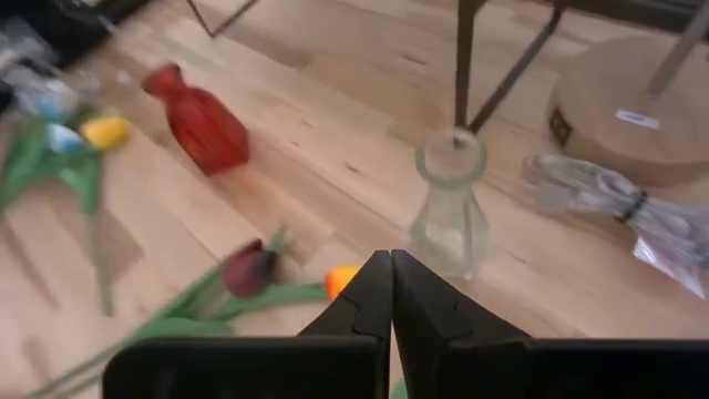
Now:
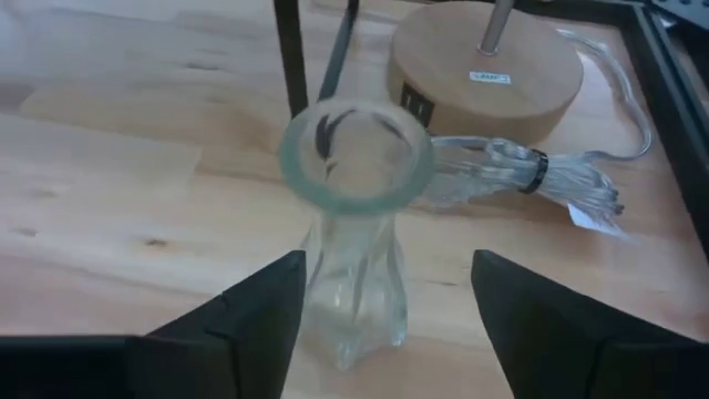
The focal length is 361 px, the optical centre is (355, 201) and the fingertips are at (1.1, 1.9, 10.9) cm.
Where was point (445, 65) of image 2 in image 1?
[600, 99]
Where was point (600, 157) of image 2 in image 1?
out of view
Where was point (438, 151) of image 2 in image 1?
[551, 166]
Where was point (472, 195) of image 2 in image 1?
[570, 208]
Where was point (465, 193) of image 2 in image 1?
[564, 204]
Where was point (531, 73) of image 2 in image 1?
[684, 124]
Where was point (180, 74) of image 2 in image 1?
[397, 62]
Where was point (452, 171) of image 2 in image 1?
[561, 184]
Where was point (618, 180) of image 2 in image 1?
out of view
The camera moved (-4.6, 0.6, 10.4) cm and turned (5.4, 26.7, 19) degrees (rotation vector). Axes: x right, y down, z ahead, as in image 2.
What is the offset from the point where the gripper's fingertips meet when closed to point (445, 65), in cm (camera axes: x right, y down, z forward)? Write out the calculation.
In image 1: (600, 99)
Lens distortion: small
Corrected for the turn = (600, 99) rotated by (-5.4, -26.7, -19) degrees = (370, 111)
Disparity in x = 370 - 445 = -75 px
Pixels from centre = 370 - 355 = 15 px
Depth = (focal length · move right - pixels from centre · move ahead) / disparity = (361 · (-4.6) - 15 · 10.4) / (-75) = (-1660.6 - 156) / (-75) = -1816.6 / (-75) = 24.2 cm
Right of the camera = (x - centre x) · depth / focal length = (445 - 355) · 24.2 / 361 = 6.0 cm
Down from the camera = (y - centre y) · depth / focal length = (65 - 201) · 24.2 / 361 = -9.1 cm
Offset = (right, down, depth) - fingertips = (6.0, -9.1, 24.2) - (1.1, 1.9, 10.9) = (4.9, -11.0, 13.3) cm
Between the fingers? no
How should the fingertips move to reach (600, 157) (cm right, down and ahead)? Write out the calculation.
In image 1: out of view, so can't triangulate
Estimated depth ≈ 23.8 cm
Right of the camera ≈ 16.4 cm
Down from the camera ≈ -2.9 cm
Offset = (right, down, depth) - fingertips = (16.4, -2.9, 23.8) - (1.1, 1.9, 10.9) = (15.3, -4.8, 12.9) cm
Between the fingers? no
